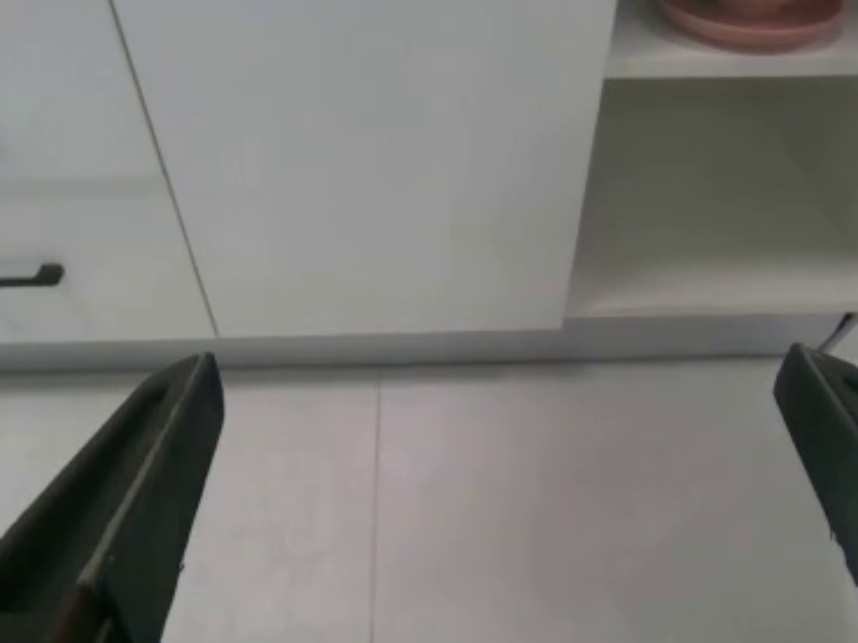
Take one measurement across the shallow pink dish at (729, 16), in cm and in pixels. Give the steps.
True size: about 15.2 cm
Opposite edges: (665, 16), (840, 16)
Size in the image = 840 - 665 = 175 px
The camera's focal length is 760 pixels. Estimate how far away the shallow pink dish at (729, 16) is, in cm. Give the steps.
Distance = focal length * true size / size in the image = 760 * 15.2 / 175 = 66.0 cm
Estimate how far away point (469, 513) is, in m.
0.845
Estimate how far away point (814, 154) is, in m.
0.963
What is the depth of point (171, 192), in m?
0.707
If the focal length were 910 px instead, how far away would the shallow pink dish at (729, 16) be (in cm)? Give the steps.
Distance = focal length * true size / size in the image = 910 * 15.2 / 175 = 79.0 cm
